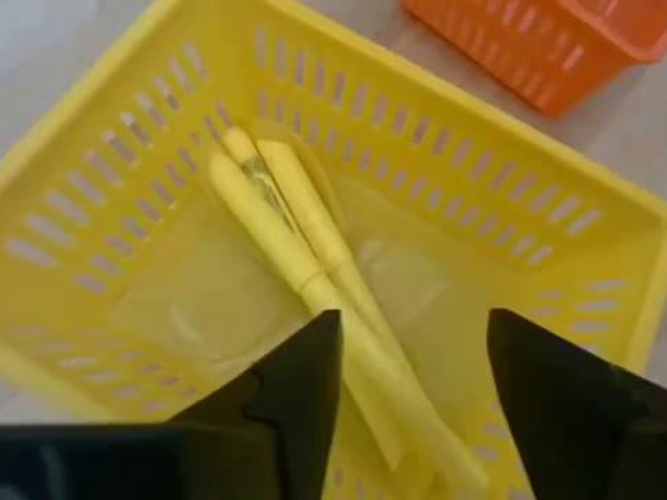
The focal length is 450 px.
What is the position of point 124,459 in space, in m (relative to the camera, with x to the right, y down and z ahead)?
(-0.016, 0.016, 0.036)

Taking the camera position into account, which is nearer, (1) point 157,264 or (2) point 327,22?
(2) point 327,22

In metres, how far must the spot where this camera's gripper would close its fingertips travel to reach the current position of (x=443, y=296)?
0.057

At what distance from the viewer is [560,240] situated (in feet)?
0.461

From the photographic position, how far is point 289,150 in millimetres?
160

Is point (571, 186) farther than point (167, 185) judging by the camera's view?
No

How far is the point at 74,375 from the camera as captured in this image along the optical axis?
0.345 feet

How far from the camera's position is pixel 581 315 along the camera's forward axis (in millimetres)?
124

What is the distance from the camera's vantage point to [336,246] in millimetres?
153

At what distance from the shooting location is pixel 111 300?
0.152 m

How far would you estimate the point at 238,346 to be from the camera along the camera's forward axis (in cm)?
15.4

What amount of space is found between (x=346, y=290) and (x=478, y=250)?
55mm

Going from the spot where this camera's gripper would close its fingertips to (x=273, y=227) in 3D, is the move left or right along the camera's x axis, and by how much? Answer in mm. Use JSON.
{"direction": "left", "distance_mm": 40}

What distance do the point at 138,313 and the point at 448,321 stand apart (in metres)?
0.106

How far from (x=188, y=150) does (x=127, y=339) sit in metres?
0.065

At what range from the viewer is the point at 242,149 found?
6.11 inches

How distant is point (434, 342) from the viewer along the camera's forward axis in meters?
0.157

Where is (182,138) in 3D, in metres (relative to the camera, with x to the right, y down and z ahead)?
(-0.048, -0.036, 0.149)

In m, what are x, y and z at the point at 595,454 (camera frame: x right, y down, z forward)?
(0.038, 0.029, 0.060)

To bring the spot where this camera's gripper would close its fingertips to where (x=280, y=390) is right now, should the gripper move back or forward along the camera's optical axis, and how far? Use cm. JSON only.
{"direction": "back", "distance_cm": 4.1}

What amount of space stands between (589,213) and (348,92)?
0.082 m

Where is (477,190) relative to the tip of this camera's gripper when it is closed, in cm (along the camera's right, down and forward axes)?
(2.6, -3.9, 3.7)

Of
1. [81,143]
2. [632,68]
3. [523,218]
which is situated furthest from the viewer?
[632,68]

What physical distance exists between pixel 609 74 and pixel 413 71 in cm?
7.2

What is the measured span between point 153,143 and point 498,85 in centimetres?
14.2

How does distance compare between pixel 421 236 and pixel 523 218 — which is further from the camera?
pixel 421 236

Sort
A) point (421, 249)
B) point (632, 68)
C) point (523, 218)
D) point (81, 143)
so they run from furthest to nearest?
1. point (632, 68)
2. point (421, 249)
3. point (523, 218)
4. point (81, 143)
